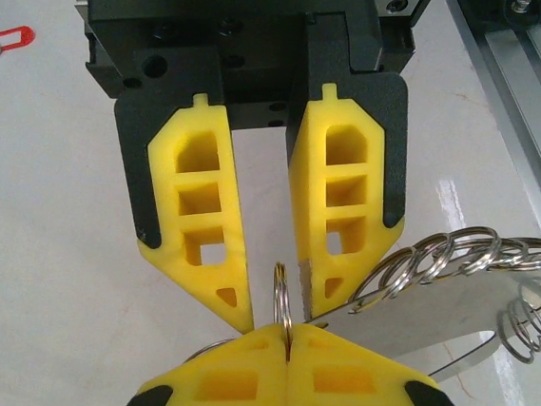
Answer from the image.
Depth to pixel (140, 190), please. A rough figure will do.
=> 0.09 m
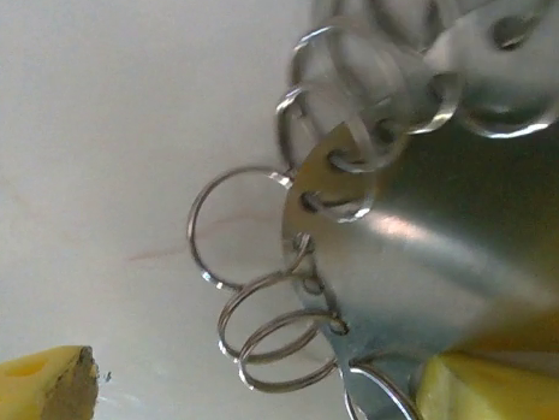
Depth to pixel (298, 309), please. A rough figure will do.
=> 0.10 m
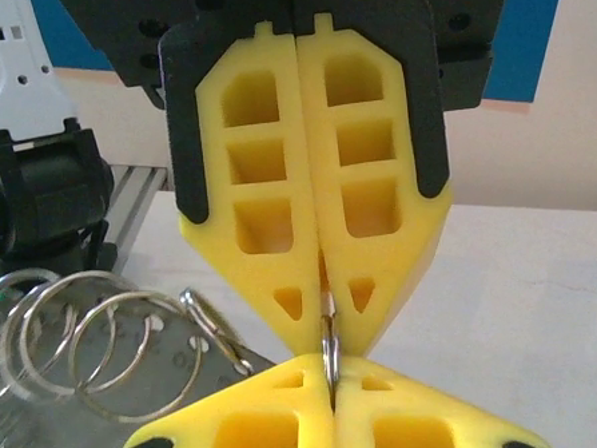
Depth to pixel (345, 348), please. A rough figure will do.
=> 0.10 m
